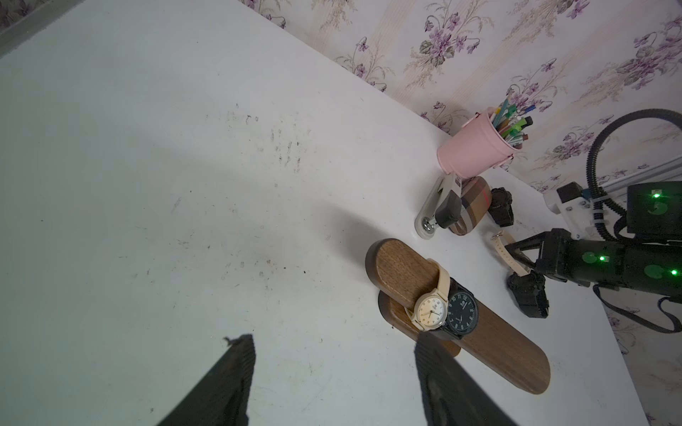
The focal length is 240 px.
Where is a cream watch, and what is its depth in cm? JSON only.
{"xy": [427, 312], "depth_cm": 23.1}
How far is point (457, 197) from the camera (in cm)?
38.5
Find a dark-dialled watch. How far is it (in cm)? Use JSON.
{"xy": [459, 313], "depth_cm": 24.1}
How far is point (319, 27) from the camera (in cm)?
46.0
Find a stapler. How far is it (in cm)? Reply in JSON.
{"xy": [439, 210], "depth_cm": 36.5}
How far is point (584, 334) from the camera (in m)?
0.497
